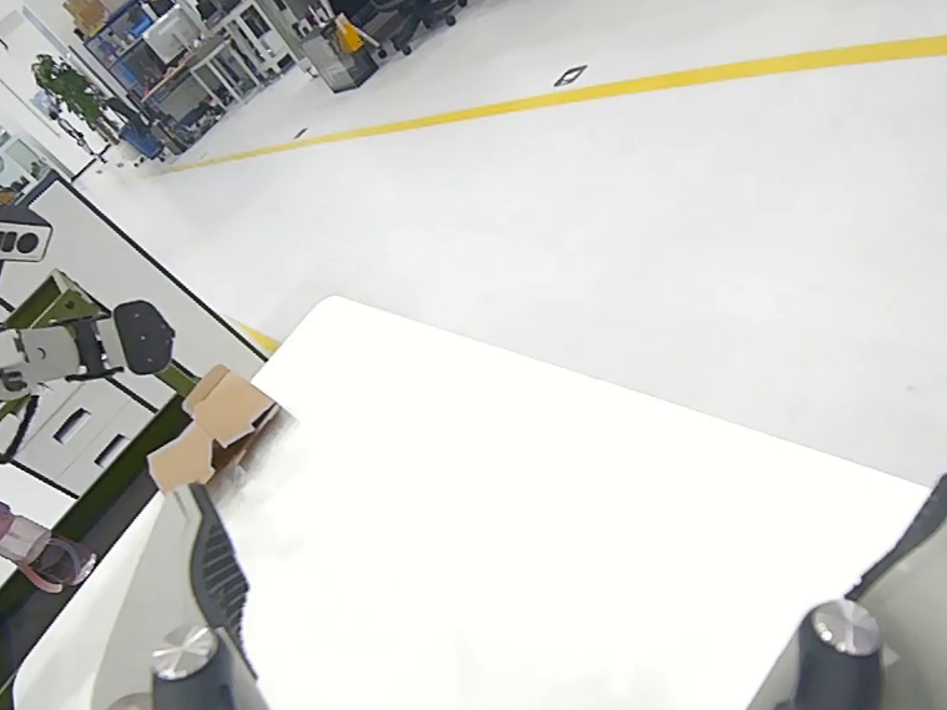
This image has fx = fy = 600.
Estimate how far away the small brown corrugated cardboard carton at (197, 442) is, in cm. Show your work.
True span ≈ 15.5 cm
Opposite edges: (158, 489), (248, 383)
Span in pixels = √((248 - 158)² + (489 - 383)²) = 139 px
Depth = focal length · true span / span in pixels = 600 · 15.5 / 139 = 66.9 cm
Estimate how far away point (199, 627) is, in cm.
8.4
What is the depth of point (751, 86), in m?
1.737
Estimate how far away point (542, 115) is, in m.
2.312
